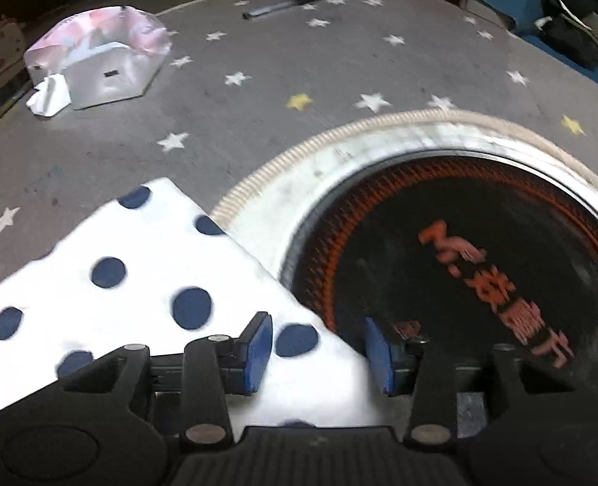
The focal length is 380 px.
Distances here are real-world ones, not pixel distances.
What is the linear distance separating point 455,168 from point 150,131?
25.4cm

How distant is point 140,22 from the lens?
0.325 m

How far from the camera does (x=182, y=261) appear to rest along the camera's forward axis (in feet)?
0.580

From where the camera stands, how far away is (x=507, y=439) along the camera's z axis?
0.049 metres

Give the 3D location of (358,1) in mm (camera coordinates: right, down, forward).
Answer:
(85, -357, 483)

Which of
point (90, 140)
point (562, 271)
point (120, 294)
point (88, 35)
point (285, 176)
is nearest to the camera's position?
point (120, 294)

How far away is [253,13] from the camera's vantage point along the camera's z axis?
46.6cm

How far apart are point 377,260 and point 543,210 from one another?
0.133 metres

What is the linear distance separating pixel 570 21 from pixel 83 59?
148.2 cm

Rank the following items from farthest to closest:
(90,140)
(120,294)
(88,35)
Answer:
(88,35)
(90,140)
(120,294)

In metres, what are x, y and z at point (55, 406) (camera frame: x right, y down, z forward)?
(-0.045, 0.031, 0.056)

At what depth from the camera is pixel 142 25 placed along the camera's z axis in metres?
0.321

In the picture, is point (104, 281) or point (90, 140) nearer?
point (104, 281)

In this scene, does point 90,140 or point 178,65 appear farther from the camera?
point 178,65

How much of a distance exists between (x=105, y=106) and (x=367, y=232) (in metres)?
0.302

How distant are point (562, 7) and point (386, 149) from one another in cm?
136.8

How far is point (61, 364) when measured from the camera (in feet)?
0.452

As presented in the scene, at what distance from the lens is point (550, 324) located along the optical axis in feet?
0.610

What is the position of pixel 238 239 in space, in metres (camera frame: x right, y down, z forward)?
(-0.037, -0.002, 0.233)

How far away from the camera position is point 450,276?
212mm

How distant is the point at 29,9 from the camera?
300.0 centimetres

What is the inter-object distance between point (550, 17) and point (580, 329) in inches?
56.11

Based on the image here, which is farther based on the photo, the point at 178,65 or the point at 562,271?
the point at 178,65
